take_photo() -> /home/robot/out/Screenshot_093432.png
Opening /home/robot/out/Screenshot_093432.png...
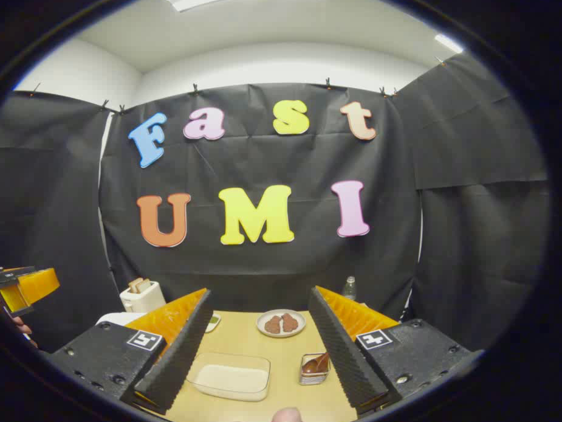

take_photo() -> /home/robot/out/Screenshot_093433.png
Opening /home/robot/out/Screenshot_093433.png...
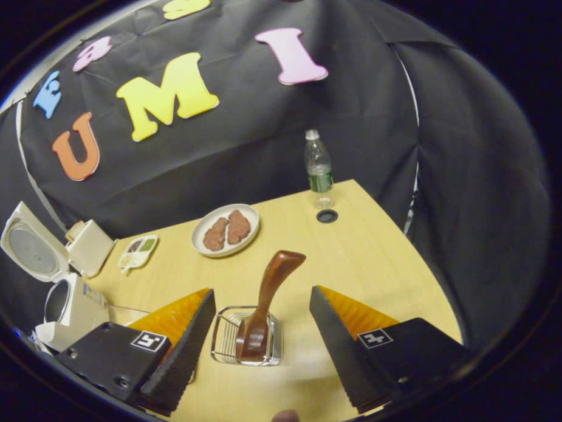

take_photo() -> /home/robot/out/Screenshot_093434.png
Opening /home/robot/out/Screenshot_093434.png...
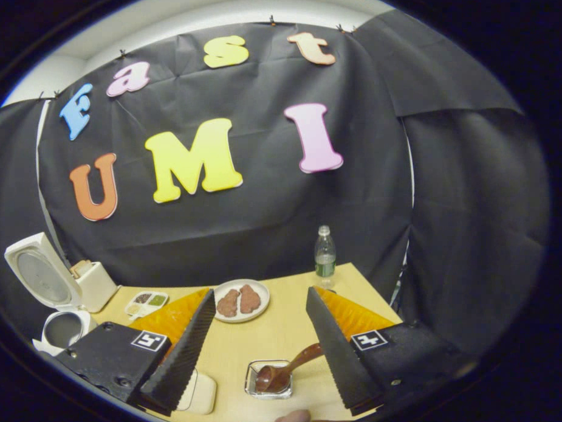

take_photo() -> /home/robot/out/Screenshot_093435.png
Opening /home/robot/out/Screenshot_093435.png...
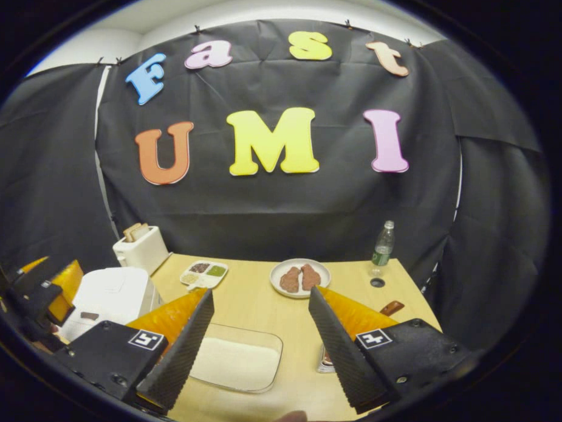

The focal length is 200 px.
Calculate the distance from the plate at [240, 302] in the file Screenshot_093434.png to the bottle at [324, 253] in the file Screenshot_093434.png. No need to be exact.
My estimate is 30 centimetres.
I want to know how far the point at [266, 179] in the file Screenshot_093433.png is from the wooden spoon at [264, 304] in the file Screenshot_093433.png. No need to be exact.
Roughly 56 centimetres in a straight line.
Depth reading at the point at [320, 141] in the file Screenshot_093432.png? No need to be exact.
The depth is 102 centimetres.
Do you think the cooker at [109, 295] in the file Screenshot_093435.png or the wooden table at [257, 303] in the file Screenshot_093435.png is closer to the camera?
Closer: the cooker
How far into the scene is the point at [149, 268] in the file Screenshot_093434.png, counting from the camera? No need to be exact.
Maybe 66 centimetres.
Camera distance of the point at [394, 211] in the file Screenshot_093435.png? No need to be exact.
Its depth is about 76 centimetres.
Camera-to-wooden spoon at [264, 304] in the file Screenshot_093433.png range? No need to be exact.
It's 17 centimetres away.
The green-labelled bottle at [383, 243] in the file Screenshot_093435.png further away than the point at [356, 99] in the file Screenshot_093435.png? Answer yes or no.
No
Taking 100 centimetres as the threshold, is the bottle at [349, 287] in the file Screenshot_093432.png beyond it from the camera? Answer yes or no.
No
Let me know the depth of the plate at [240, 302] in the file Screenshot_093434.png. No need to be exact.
52 centimetres, roughly.
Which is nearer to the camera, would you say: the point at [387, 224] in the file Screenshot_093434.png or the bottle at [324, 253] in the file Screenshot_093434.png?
That would be the bottle at [324, 253] in the file Screenshot_093434.png.
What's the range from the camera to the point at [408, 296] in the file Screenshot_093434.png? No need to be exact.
Looks like 80 centimetres.
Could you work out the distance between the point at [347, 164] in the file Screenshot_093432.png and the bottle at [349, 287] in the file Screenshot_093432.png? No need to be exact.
Close to 72 centimetres.
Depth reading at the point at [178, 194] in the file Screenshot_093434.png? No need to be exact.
Approximately 67 centimetres.
